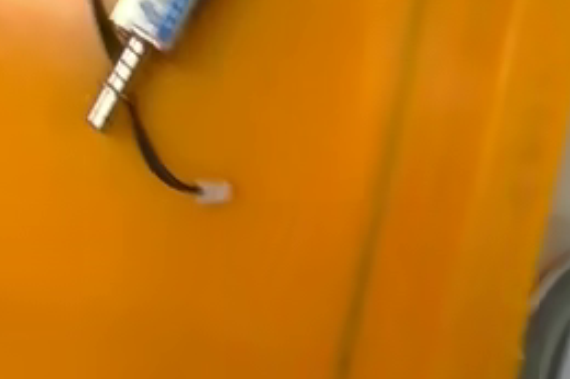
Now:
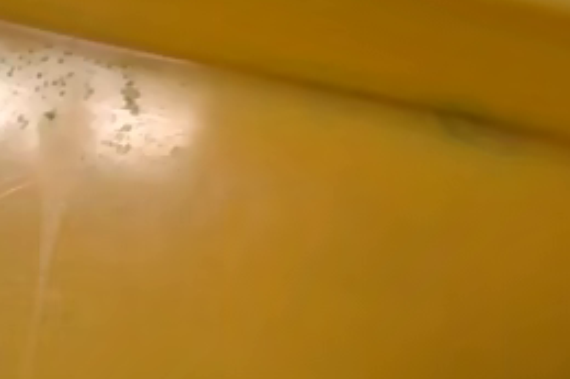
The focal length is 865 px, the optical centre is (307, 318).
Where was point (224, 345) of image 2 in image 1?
out of view
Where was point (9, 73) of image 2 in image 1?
out of view
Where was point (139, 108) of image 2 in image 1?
out of view
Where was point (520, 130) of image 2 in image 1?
out of view
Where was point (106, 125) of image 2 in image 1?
out of view
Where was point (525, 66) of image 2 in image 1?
out of view
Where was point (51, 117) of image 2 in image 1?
out of view
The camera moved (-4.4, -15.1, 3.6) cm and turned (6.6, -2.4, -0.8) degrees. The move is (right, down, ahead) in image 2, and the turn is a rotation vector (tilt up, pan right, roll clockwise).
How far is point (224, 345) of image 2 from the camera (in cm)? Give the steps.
Match in image 1: out of view, so can't triangulate
Depth ≈ 17.0 cm
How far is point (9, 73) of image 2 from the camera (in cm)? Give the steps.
Match in image 1: out of view, so can't triangulate
Depth ≈ 16.3 cm
